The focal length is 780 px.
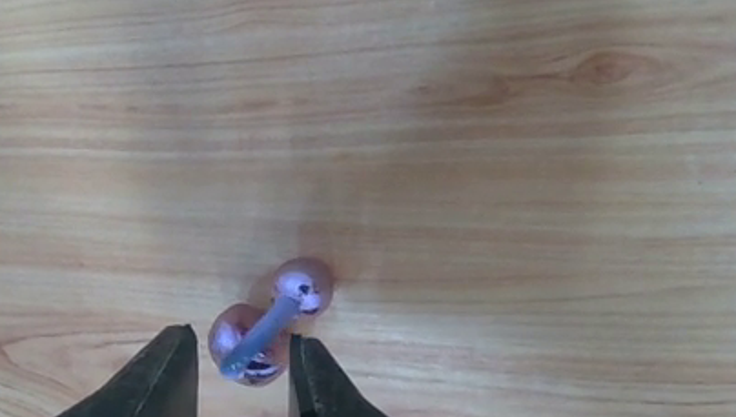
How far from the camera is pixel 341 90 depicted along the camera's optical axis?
5.72 inches

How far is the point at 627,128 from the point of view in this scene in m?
0.132

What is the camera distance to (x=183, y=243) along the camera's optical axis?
0.170 m

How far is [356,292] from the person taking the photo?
0.160 meters

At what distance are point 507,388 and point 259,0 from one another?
0.088 metres

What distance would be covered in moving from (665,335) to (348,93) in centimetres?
7.0

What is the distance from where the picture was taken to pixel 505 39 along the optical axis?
0.437ft

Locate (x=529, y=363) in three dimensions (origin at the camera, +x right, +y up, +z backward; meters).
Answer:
(0.030, -0.030, -0.153)

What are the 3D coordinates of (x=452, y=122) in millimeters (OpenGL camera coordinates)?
(14, 15, -141)

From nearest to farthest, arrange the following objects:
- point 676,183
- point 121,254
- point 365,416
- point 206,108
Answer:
point 365,416, point 676,183, point 206,108, point 121,254

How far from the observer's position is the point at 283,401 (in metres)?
0.177

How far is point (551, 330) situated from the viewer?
5.88 inches

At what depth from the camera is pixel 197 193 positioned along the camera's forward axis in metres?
0.163

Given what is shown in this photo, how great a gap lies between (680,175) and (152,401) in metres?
0.090

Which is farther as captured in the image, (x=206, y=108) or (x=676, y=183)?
(x=206, y=108)

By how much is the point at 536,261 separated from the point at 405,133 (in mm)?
33

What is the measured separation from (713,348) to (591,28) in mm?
59

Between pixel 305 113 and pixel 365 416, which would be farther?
pixel 305 113

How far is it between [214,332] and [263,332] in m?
0.014

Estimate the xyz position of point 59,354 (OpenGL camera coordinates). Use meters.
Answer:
(-0.081, -0.038, -0.196)

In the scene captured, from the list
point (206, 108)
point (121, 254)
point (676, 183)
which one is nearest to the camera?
point (676, 183)

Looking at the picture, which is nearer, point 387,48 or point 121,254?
point 387,48

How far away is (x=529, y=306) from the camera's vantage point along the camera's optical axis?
0.149 metres
